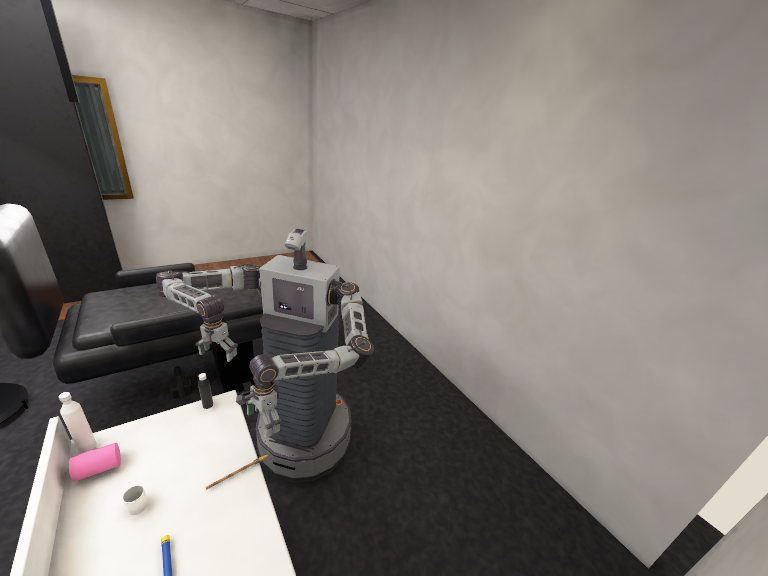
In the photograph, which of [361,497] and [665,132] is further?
[361,497]

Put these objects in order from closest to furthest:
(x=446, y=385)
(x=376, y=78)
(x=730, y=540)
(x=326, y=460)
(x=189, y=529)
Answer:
(x=189, y=529) → (x=730, y=540) → (x=326, y=460) → (x=446, y=385) → (x=376, y=78)

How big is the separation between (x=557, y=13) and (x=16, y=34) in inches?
147.28

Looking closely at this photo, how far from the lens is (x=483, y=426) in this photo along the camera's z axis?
258.6 centimetres

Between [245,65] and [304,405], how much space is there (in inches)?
153.54

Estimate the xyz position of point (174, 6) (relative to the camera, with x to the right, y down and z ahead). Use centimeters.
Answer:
(-205.1, -275.6, 334.9)

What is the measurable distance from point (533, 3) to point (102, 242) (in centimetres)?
404.7

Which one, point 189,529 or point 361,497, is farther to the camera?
point 361,497

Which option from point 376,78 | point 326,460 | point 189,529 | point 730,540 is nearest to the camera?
point 189,529

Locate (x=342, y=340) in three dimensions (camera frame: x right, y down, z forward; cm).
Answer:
(-40.8, 51.6, 336.2)

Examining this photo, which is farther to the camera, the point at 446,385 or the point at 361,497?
the point at 446,385

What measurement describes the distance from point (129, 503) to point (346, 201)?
348.0 centimetres

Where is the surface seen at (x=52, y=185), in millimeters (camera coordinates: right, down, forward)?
(-2916, -902, 3009)

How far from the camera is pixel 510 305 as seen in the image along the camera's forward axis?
2307mm

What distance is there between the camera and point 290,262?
1711 millimetres

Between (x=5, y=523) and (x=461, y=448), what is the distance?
8.382 feet

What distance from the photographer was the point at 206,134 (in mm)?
3944

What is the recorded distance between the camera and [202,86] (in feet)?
12.251

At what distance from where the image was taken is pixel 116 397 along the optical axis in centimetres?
249.8

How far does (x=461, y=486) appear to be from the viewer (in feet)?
7.048

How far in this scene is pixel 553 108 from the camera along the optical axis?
184.0cm

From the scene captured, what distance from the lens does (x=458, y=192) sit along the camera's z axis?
2527 millimetres

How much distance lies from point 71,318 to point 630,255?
3243 millimetres
